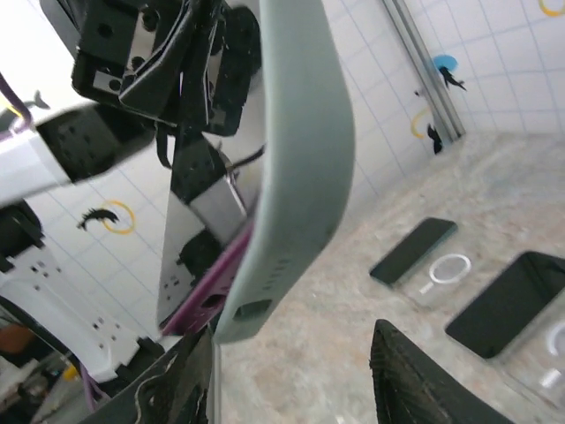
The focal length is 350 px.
Tell me whether the jaws would still fall short of the phone near (532, 282) once pushed 5 in along their axis. Yes.
Could you work out how far sideways the hand must move to line up with the phone near (532, 282) in inches? Tell me briefly. Should be 10.3 in to the right.
